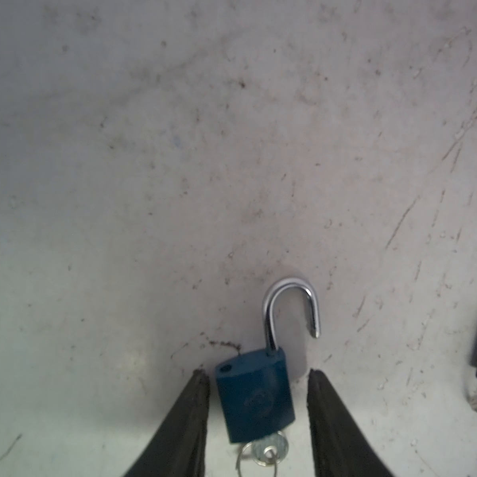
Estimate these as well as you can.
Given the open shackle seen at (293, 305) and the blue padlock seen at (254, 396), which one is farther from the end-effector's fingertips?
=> the open shackle
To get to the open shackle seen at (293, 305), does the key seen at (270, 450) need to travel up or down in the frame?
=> up
